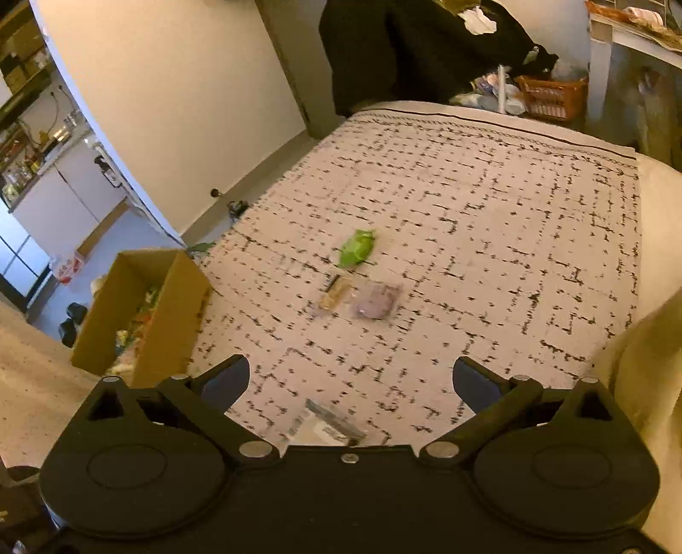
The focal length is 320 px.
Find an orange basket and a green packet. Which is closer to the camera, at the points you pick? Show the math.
Orange basket: pixel (551, 96), depth ≈ 42.6 cm
Green packet: pixel (356, 248), depth ≈ 37.1 cm
Comparison: 37.1 < 42.6
Closer: green packet
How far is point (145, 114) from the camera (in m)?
0.941
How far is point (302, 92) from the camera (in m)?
1.407
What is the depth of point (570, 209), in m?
0.320
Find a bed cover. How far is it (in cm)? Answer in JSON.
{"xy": [489, 239], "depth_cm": 33.9}
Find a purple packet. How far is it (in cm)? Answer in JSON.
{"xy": [374, 301], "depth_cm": 31.7}
